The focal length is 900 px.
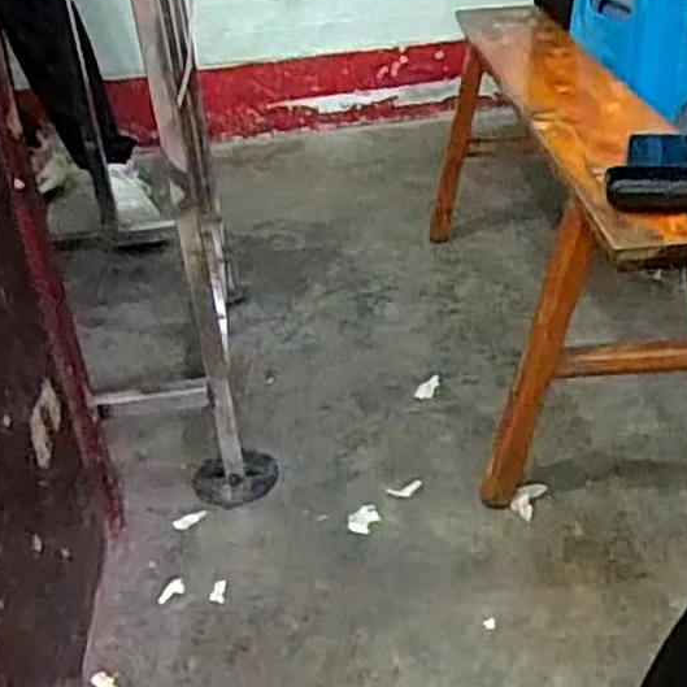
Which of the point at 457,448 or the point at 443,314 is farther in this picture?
the point at 443,314

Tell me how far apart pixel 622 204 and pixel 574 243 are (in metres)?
0.091

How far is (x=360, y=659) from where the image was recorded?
2.993 feet

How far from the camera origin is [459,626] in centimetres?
93.3

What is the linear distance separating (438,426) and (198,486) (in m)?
0.335

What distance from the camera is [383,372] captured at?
53.76 inches

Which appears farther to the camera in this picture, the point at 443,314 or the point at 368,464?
the point at 443,314

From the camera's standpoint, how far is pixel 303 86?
230.9cm

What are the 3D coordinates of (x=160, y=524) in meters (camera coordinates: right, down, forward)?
(-0.221, 0.218, 1.105)

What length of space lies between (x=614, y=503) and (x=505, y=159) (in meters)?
0.866

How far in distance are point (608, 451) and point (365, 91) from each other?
145.6 centimetres

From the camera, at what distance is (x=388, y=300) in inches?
62.55

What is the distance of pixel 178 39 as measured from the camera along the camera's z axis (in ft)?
3.348

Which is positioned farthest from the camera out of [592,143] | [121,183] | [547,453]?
[121,183]

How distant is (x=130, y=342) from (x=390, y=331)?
1.467 ft

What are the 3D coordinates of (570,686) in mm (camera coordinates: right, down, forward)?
(216, 325, 858)

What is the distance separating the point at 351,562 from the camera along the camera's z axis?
102.9cm

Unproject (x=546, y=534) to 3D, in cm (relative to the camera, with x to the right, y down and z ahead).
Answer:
(23.4, 22.1, 104.3)

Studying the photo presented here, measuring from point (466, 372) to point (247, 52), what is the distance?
4.627ft

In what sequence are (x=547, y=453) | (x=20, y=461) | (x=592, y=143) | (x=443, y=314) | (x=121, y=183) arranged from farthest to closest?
(x=121, y=183)
(x=443, y=314)
(x=547, y=453)
(x=592, y=143)
(x=20, y=461)

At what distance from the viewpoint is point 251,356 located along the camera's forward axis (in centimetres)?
142.2

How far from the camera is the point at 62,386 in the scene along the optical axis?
946 millimetres
